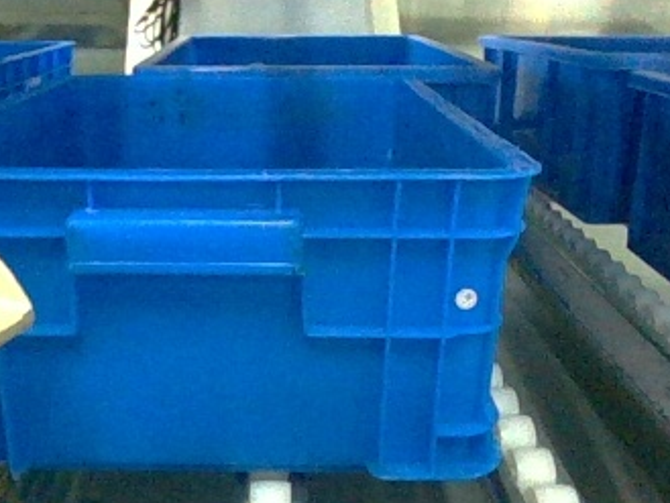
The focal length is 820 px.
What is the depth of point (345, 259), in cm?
37.6
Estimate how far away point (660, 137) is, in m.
0.73
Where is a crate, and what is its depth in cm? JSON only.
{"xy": [261, 261], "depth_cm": 36.3}
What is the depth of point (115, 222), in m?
0.36
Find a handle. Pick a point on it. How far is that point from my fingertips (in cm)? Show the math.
Where the fingertips would meet: pixel (345, 493), depth ≈ 10.1 cm
Handle: pixel (125, 241), depth ≈ 36.0 cm
Ahead = object depth - fingertip depth = 36.0 - 10.1 = 25.9 cm
Right of the fingertips ≈ -7.4 cm
Down from the fingertips ≈ -5.3 cm
Straight-line distance = √(ahead² + right² + down²) = √(25.9² + (-7.4)² + (-5.3)²) = 27.5 cm
